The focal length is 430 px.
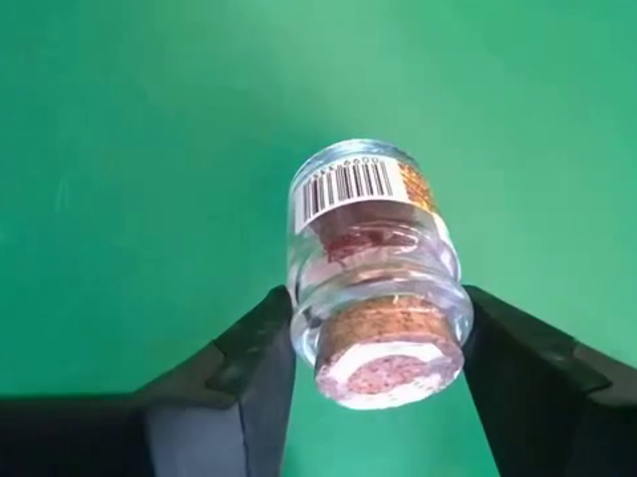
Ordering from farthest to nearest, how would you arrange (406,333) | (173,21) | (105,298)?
(105,298), (173,21), (406,333)

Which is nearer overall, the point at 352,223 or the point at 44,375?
the point at 352,223

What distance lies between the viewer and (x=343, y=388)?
0.084 meters

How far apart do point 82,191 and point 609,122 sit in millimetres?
233

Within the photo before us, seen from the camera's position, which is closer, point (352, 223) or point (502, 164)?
point (352, 223)

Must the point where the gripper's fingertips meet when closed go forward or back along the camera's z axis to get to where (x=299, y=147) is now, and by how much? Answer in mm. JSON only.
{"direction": "forward", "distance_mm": 78}

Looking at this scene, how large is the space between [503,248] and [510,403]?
13.0 cm

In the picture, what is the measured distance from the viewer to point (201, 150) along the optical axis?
187mm

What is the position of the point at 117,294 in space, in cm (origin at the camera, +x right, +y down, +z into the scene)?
(-9.1, 2.6, 19.8)

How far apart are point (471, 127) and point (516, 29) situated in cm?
4.4

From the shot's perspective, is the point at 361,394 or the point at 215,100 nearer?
the point at 361,394

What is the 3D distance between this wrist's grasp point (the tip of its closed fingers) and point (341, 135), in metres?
0.099

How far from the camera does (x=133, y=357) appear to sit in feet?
0.668

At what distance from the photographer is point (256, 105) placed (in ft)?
0.602

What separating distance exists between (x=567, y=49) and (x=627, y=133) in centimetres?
4.6

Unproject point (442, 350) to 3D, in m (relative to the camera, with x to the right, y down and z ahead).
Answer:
(0.023, 0.021, 0.079)

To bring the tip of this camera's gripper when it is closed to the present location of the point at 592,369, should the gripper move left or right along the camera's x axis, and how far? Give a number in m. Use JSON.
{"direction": "right", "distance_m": 0.027}

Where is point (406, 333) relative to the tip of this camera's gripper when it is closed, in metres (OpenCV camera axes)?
(0.002, -0.001, -0.033)

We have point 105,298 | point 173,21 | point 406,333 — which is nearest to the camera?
point 406,333

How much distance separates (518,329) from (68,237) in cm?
18.8

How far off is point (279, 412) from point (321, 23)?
0.155 meters

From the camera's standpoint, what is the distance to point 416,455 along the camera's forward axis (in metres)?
0.213

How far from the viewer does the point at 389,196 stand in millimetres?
99

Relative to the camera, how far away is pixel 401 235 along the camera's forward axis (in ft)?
0.296

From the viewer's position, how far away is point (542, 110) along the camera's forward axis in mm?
184

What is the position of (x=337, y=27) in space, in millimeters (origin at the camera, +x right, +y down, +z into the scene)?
(8, -88, 178)

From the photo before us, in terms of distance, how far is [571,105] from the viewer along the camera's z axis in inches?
7.23
